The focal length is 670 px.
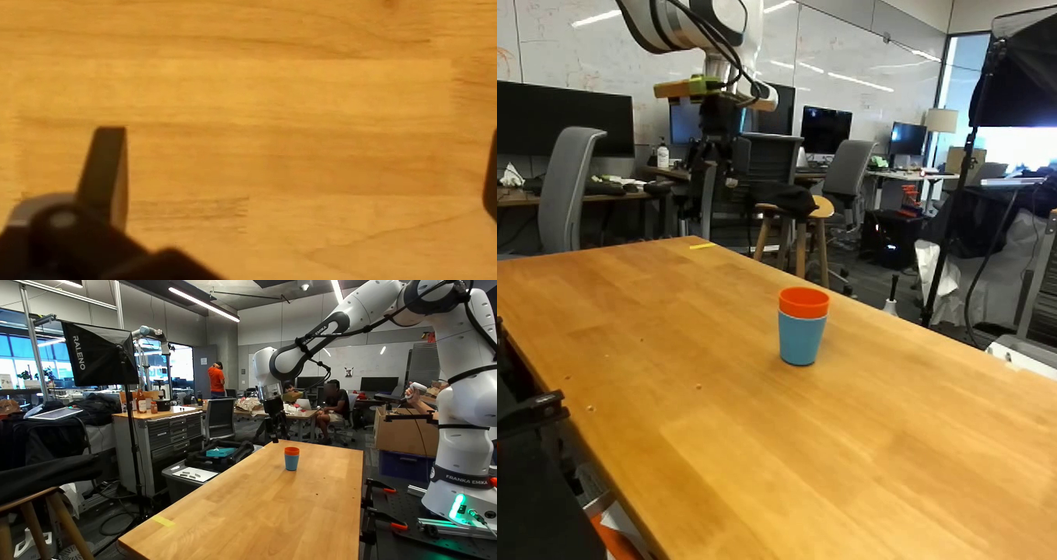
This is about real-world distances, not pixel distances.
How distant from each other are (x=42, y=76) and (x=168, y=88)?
0.235 ft

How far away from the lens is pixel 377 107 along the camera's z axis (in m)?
0.373

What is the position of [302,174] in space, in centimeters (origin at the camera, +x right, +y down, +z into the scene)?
(2.9, 1.9, 38.1)

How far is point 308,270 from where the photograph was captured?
39.4cm

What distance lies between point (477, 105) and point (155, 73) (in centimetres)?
17.5

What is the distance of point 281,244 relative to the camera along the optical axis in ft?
1.281

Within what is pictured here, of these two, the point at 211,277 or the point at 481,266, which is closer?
the point at 211,277

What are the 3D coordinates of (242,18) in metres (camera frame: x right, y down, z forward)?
(-0.003, -0.066, 0.361)

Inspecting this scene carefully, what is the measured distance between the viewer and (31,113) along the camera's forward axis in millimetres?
372

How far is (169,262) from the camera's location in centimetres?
9.6

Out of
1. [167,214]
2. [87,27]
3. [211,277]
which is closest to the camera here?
[211,277]

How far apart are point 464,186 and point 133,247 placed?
1.011 ft

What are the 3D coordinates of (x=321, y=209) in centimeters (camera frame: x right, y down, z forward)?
(4.0, 3.8, 38.6)

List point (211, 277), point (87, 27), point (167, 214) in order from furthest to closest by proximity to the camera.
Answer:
point (167, 214)
point (87, 27)
point (211, 277)

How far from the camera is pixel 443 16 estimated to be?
1.188 feet

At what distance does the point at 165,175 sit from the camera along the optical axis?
381 millimetres

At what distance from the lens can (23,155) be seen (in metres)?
0.377

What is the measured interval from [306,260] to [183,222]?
7.3 cm

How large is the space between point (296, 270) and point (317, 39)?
0.432 feet

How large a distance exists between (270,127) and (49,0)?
14.1 cm

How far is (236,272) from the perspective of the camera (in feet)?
1.293

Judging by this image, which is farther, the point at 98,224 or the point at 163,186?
the point at 163,186
